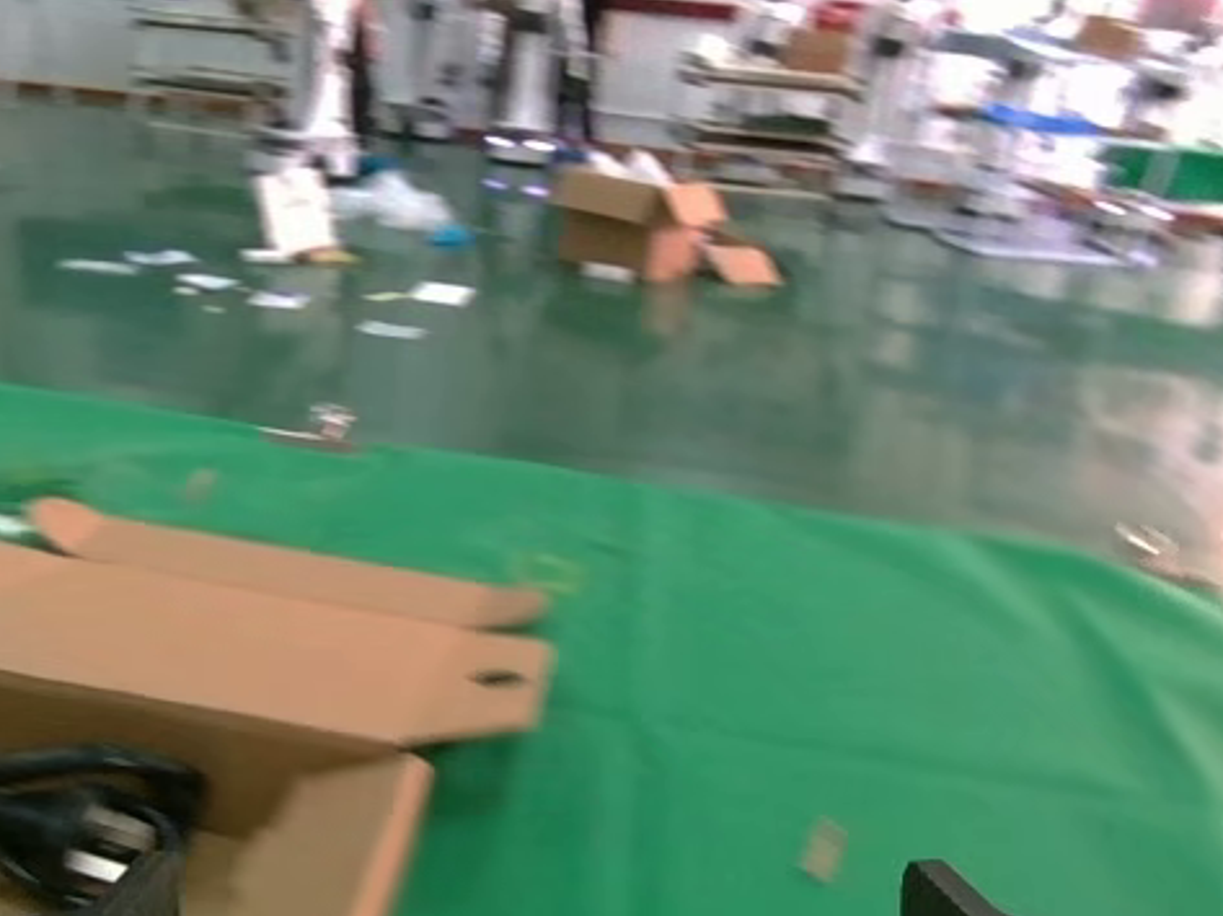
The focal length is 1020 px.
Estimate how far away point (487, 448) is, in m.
2.674
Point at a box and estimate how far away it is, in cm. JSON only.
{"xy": [634, 223], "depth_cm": 395.0}
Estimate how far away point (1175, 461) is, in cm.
303.3
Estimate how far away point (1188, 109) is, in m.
4.752
